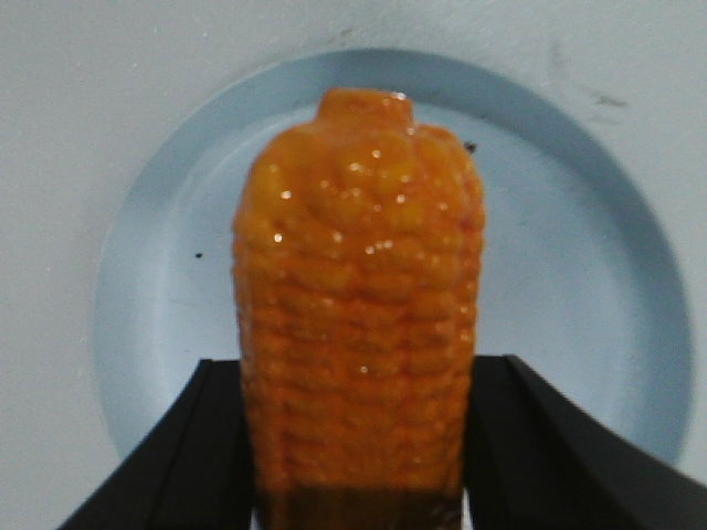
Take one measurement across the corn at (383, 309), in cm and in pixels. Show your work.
True size ≈ 4.0 cm
Endpoints: (238, 309), (475, 309)
Size in pixels = 475 - 238 = 237 px
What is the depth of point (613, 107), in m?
0.163
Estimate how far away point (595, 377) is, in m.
0.165
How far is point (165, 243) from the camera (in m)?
0.183
